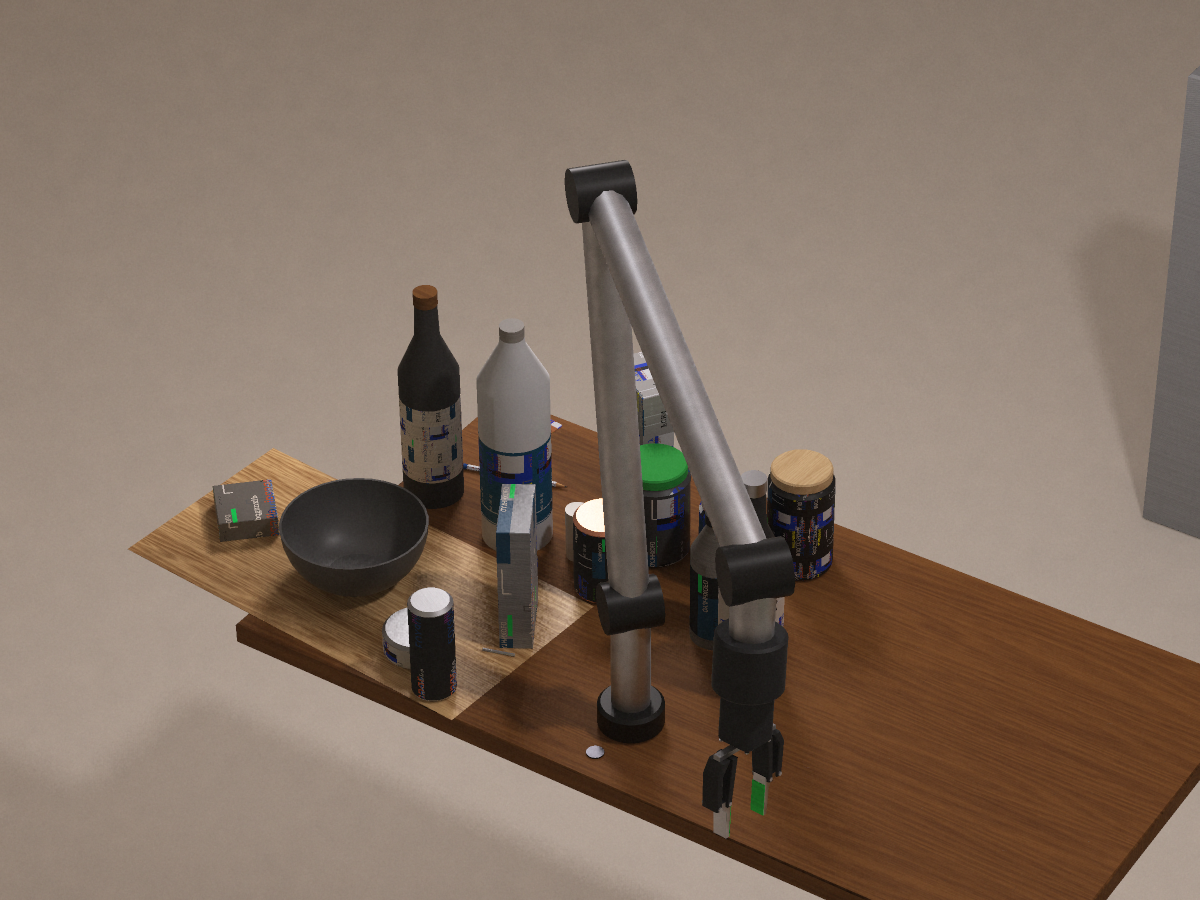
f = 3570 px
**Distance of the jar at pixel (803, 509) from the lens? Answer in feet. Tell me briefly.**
14.0 ft or so.

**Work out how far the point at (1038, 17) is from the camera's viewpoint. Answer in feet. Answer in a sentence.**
It's roughly 23.5 ft from the lens.

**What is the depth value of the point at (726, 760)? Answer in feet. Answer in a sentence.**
It's 11.8 ft away.

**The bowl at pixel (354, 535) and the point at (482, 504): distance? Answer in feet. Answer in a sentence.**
They're about 0.5 ft apart.

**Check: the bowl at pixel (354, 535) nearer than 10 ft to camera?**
nope

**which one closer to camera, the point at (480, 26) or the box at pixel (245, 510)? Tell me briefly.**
Going with the box at pixel (245, 510).

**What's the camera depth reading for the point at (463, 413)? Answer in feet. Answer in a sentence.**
It's roughly 20.0 ft from the lens.

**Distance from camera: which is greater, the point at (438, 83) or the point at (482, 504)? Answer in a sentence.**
That's the point at (438, 83).

